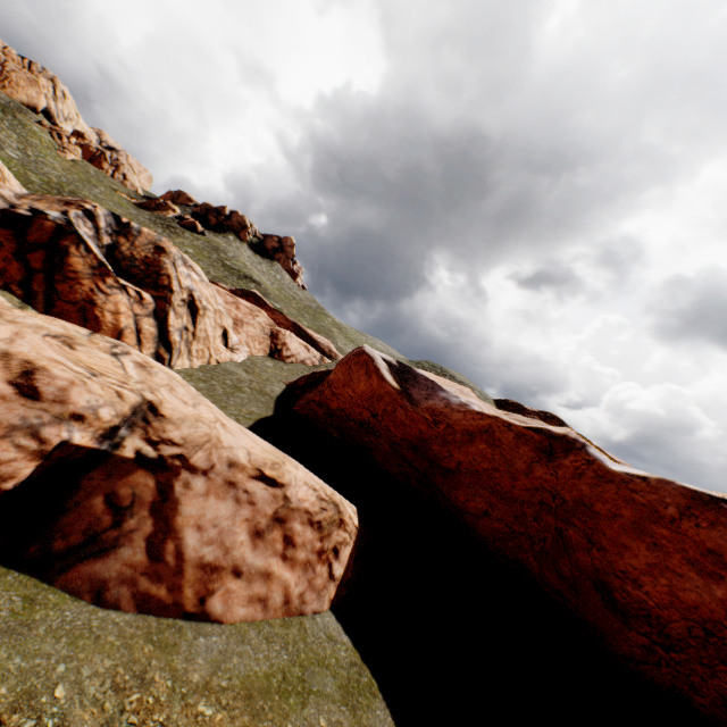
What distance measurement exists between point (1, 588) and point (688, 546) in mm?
17890

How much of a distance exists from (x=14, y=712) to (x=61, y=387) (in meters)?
5.40

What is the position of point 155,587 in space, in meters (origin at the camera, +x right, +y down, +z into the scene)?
(-4.52, 4.86, 7.88)

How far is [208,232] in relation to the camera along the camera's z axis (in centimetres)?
6425

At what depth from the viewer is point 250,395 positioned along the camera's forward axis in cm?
2086

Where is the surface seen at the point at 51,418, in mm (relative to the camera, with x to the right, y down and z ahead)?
(-6430, 1136, 7496)

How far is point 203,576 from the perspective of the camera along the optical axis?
27.6 ft

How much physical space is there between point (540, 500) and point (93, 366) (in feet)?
54.0

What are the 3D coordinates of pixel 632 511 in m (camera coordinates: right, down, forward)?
(9.34, 5.15, 12.63)

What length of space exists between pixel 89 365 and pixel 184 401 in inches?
99.4

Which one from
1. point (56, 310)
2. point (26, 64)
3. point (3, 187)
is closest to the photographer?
point (56, 310)

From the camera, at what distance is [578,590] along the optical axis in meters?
14.4

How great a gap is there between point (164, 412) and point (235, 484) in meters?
2.70

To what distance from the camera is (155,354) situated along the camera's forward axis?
18109 millimetres

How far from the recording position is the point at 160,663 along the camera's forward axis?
22.7 feet

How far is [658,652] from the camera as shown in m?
12.7

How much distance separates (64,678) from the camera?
6023 millimetres

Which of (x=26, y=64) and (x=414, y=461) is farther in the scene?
(x=26, y=64)

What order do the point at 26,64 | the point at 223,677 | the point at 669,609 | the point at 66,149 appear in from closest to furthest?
the point at 223,677, the point at 669,609, the point at 66,149, the point at 26,64

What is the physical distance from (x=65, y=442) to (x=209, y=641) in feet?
17.0

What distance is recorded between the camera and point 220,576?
28.3 feet

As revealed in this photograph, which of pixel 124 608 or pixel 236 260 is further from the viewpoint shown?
pixel 236 260

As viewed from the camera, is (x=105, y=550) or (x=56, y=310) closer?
(x=105, y=550)
